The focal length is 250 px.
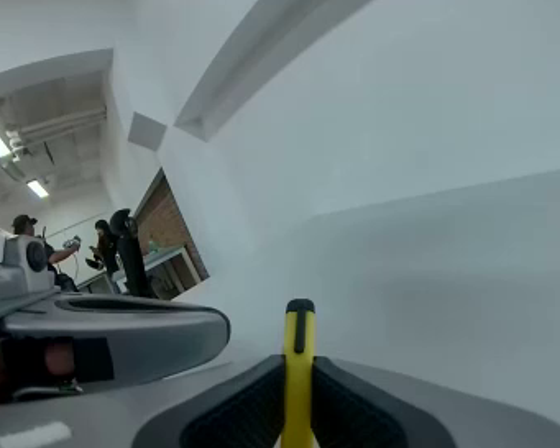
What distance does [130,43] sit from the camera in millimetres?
1159

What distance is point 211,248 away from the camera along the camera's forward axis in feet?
4.67

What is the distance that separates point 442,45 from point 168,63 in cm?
118.8

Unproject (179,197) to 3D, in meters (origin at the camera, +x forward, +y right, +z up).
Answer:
(1.511, -0.622, 0.165)

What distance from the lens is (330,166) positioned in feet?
2.71

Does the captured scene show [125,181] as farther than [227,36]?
Yes

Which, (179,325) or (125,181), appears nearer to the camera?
(179,325)

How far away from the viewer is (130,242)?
1467 millimetres

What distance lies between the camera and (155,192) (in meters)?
2.63

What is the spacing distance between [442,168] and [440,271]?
41.4 centimetres

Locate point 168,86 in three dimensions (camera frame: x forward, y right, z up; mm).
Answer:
(1162, -582, 707)

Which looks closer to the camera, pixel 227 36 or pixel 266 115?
pixel 227 36

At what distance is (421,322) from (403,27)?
0.67 m

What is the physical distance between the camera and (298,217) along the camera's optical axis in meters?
1.05

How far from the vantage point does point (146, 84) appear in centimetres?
119.7

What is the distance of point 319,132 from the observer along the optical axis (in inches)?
31.48

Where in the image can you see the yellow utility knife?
(298,414)

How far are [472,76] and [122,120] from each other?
1.75 meters
